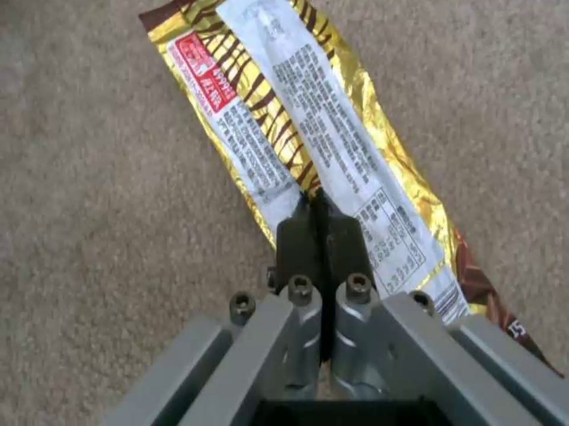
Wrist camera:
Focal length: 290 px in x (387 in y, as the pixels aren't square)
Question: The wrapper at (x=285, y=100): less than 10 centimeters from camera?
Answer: No.

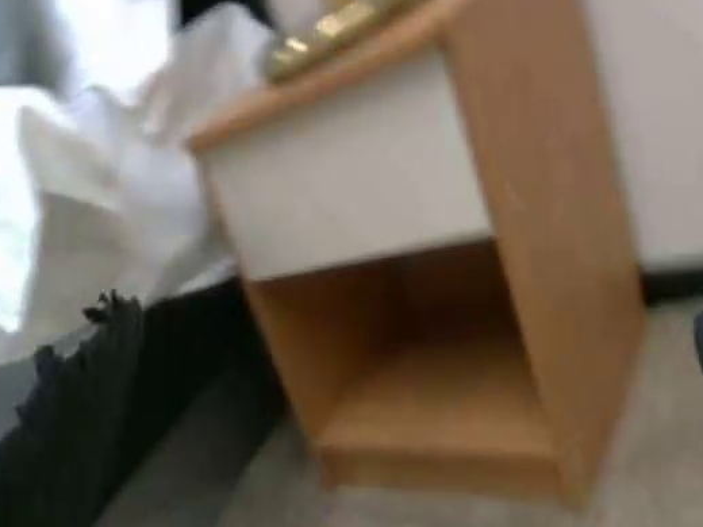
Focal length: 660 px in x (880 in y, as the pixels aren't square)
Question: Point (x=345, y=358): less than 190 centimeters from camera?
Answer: Yes.

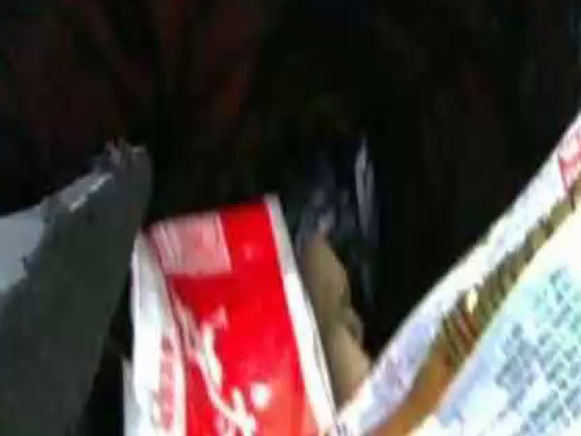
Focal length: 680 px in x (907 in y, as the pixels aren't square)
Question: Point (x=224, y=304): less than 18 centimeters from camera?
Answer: No.

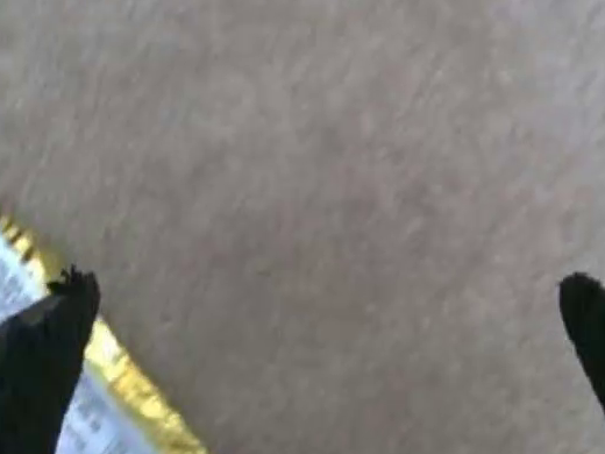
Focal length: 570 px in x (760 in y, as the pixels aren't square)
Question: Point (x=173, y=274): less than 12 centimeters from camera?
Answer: No.

